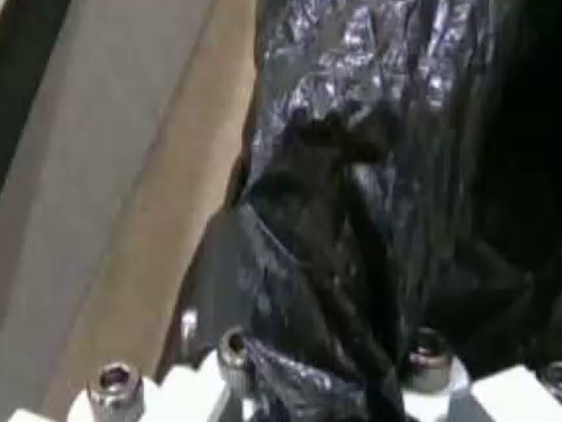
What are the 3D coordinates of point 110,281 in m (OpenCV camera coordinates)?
(-0.159, 0.049, 0.588)

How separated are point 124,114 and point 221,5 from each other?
0.17m

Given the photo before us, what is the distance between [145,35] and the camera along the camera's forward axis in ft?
1.94

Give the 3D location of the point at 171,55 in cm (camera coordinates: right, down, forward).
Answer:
(-11.0, -11.8, 63.9)

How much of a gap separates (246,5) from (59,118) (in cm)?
24.9

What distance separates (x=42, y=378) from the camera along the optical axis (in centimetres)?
54.4

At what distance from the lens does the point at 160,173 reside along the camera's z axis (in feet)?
2.05

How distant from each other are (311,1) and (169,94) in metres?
0.55

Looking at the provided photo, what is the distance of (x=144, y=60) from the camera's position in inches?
23.45

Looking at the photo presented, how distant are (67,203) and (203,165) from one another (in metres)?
0.13

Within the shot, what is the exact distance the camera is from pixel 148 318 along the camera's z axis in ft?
1.85

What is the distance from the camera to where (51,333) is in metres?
0.55

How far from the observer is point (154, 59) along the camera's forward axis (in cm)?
61.2

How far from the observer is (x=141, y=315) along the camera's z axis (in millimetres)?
567

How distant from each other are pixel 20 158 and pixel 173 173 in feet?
0.56

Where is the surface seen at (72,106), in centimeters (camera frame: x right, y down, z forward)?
(-17.3, -6.5, 52.0)

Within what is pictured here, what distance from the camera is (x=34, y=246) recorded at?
1.677 feet
